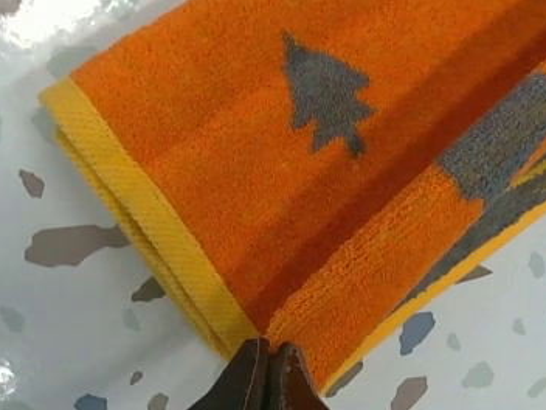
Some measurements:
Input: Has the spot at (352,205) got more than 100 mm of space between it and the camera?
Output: Yes.
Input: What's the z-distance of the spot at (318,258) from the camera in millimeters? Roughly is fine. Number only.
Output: 185
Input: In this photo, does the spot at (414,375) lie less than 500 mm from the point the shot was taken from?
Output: Yes.
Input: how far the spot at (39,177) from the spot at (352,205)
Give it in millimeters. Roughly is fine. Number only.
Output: 92
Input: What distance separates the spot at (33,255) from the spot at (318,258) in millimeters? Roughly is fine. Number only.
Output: 84
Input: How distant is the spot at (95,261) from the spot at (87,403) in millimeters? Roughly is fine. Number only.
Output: 45
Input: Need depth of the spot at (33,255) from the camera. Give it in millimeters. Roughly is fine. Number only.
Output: 177
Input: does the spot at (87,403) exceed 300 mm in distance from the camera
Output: No.
